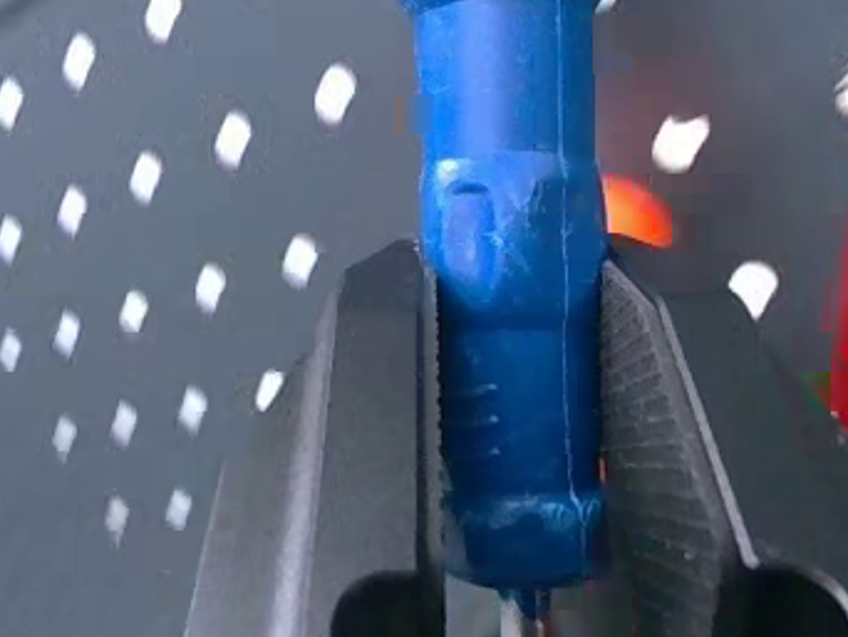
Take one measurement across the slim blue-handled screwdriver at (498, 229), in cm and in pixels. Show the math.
Real size: about 1.7 cm
Opposite edges: (422, 229), (603, 229)
Size in the image = 603 - 422 = 181 px
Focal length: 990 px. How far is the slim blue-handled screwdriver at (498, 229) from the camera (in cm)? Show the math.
Distance from the camera = focal length * real size / size in the image = 990 * 1.7 / 181 = 9.3 cm
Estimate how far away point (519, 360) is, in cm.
8.9
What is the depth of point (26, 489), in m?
0.23
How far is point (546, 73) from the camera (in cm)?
9.2
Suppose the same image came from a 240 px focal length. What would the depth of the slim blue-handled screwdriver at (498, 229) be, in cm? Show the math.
Distance from the camera = focal length * real size / size in the image = 240 * 1.7 / 181 = 2.3 cm
